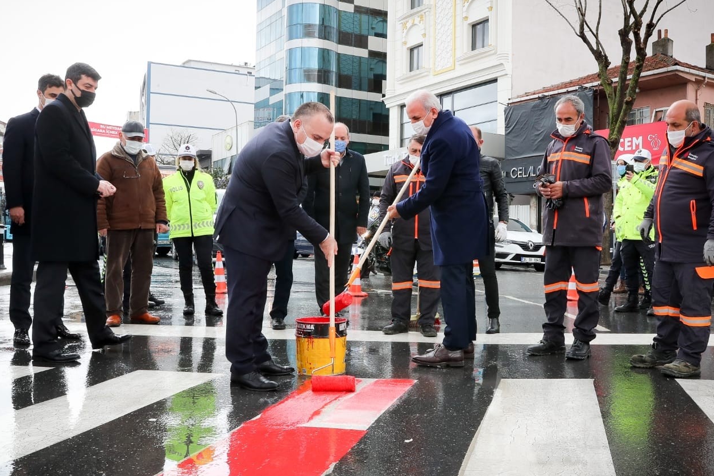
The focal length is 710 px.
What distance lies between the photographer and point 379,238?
8459 millimetres

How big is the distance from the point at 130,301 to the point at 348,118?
44.8m

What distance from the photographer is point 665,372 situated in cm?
496

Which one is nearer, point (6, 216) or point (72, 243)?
point (72, 243)

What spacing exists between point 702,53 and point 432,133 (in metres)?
34.4

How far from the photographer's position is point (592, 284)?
18.6ft

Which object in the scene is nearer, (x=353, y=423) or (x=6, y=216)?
(x=353, y=423)

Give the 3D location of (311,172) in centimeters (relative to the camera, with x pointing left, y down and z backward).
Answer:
(34, -49, -530)

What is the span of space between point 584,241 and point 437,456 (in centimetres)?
306

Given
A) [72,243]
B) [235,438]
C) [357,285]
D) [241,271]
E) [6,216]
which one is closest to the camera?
[235,438]

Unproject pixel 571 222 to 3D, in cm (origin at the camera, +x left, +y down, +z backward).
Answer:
(-171, -12, -570)

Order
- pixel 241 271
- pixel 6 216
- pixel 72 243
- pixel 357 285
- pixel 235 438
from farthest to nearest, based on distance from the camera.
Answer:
pixel 6 216, pixel 357 285, pixel 72 243, pixel 241 271, pixel 235 438

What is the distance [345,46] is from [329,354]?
163 ft

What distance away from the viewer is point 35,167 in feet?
17.7

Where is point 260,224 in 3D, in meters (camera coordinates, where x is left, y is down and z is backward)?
(0.63, -0.09, -4.60)

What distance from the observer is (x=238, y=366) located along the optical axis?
14.7ft

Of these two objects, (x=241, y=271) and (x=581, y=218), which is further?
(x=581, y=218)

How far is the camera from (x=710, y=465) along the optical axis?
3.11 meters

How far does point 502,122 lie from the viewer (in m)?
29.1

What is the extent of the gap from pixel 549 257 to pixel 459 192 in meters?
1.13

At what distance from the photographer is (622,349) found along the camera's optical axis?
6151mm

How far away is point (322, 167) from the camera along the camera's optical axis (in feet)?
17.5

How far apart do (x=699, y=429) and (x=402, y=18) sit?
107 feet
